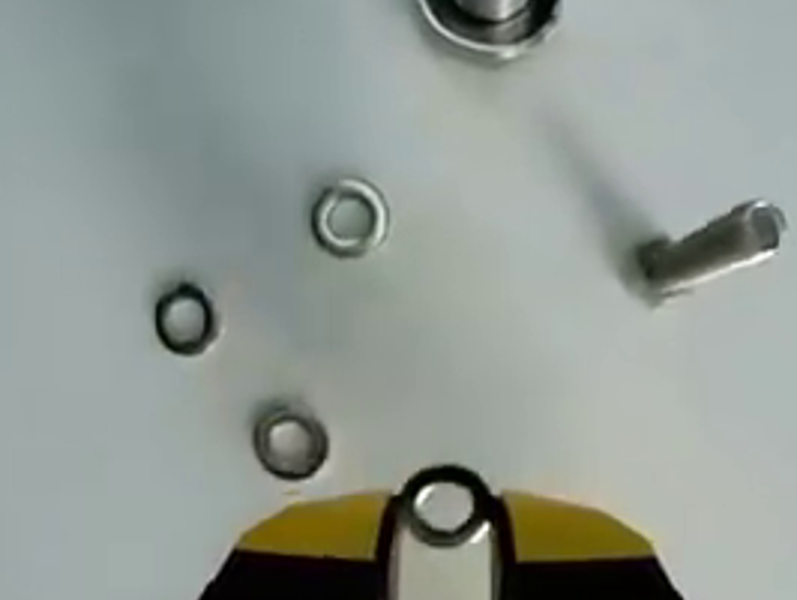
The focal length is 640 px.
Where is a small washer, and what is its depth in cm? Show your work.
Pixel: (346, 193)
Edge pixels: (350, 178), (350, 256)
Span in the image = 256 - 178 = 78 px
Real span: about 2.0 cm
Distance from the camera = focal length * real span / span in the image = 640 * 2.0 / 78 = 16.4 cm
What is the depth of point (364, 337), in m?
0.15
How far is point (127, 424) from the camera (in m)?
0.15
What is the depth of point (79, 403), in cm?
15.3
